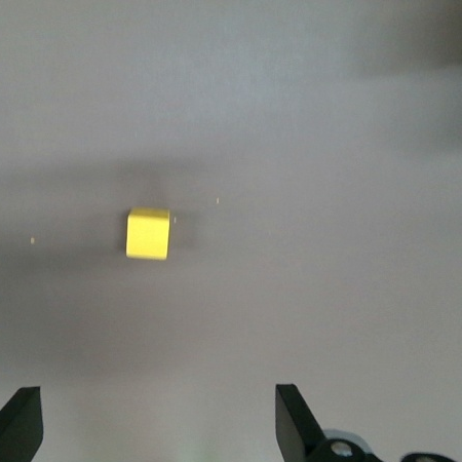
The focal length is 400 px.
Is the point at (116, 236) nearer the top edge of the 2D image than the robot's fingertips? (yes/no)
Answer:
Yes.
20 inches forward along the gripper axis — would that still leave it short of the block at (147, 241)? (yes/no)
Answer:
no
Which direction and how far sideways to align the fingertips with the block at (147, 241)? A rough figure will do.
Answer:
The horizontal offset in the image from the tool tip to the block at (147, 241) is 0.03 metres left.
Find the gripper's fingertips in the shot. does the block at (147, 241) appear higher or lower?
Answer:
In the shot, the block at (147, 241) appears higher than the gripper's fingertips.
